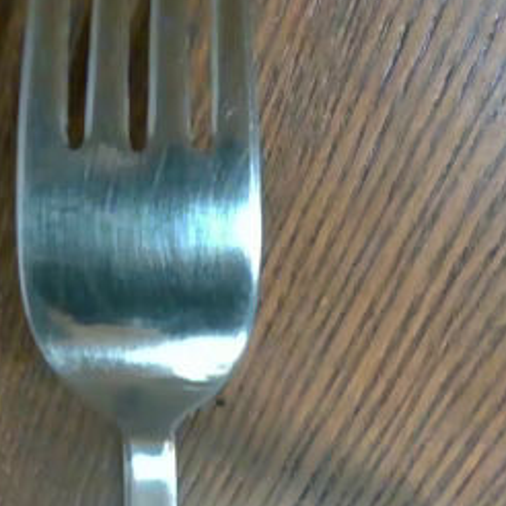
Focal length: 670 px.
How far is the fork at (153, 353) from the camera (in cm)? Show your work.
Real span ≈ 2.4 cm
Endpoints: (44, 353), (241, 353)
Apparent span = 241 - 44 = 197 px
Depth = focal length · real span / apparent span = 670 · 2.4 / 197 = 8.2 cm
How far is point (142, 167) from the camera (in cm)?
7.5
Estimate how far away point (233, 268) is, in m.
0.078
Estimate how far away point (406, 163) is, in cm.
8.5
